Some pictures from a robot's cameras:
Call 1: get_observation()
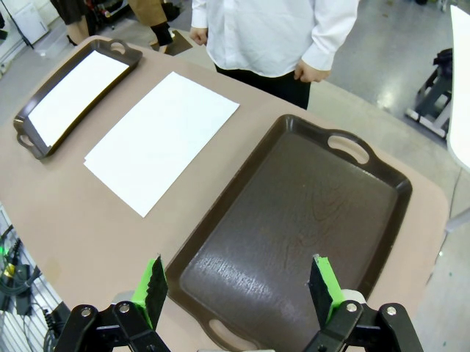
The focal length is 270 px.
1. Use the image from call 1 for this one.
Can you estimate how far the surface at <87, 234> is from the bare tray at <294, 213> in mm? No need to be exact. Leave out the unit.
416
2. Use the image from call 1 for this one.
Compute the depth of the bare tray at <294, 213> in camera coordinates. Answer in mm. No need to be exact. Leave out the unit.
423
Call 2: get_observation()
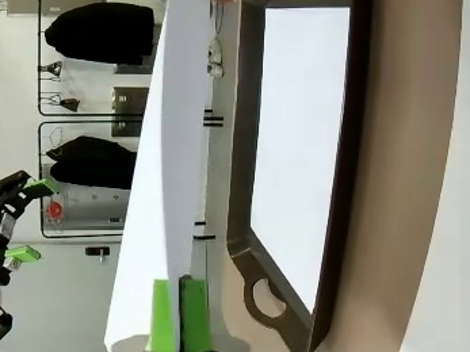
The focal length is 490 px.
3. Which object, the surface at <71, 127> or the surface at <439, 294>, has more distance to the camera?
surface at <71, 127>
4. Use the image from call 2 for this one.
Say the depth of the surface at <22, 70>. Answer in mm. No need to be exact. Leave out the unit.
3517
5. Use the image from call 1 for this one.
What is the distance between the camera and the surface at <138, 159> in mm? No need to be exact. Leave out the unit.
546
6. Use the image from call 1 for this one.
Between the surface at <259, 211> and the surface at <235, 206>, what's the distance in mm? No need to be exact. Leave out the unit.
42
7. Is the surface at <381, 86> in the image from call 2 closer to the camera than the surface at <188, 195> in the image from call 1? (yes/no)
Yes.
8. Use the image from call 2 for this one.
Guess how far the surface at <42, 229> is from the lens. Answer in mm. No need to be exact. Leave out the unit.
3913
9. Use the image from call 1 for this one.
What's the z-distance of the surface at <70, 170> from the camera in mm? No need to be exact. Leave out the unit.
594
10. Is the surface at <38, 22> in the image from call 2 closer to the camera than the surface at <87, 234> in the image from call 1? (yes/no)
No.
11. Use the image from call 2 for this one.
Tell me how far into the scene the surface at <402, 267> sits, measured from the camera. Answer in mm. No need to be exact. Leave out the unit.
311
